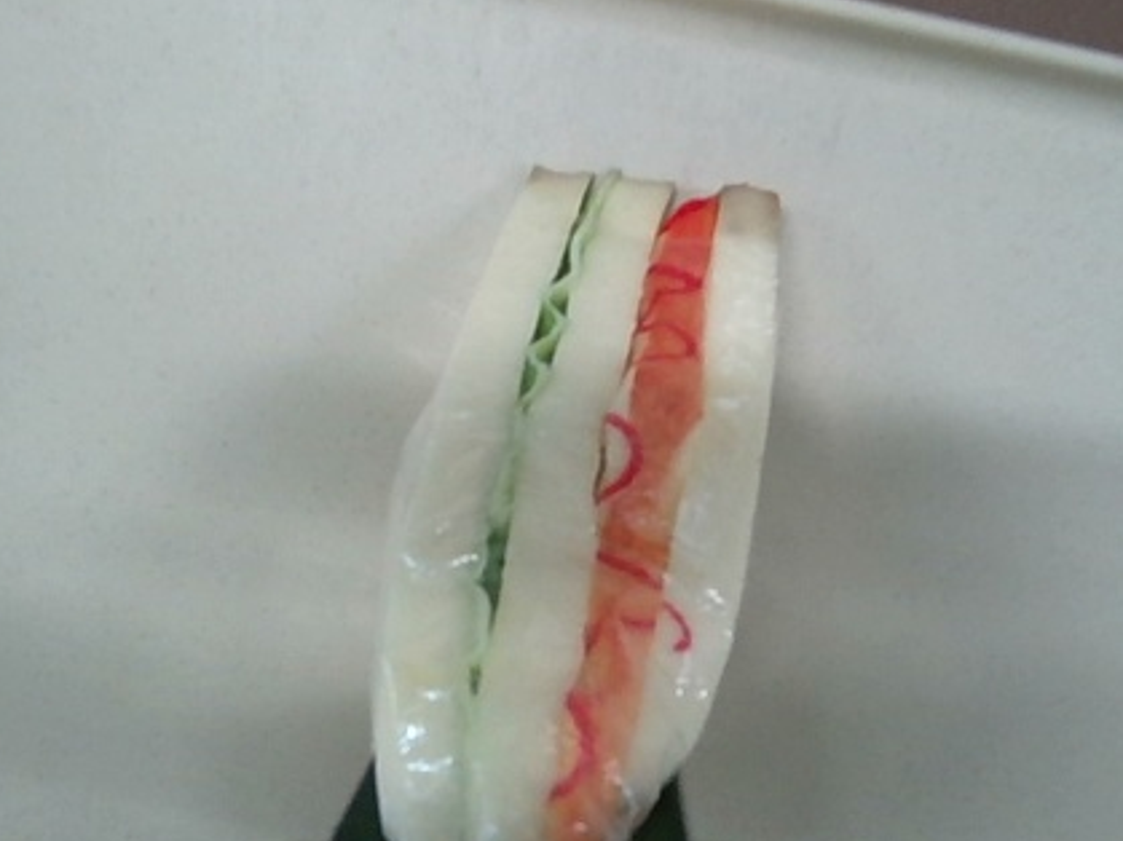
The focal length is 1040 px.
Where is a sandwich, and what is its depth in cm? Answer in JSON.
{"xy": [577, 585], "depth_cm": 13.5}
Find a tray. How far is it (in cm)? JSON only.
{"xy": [65, 344], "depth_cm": 19.8}
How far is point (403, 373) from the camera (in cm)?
20.1
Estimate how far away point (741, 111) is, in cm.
19.1
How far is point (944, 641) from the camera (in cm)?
21.6
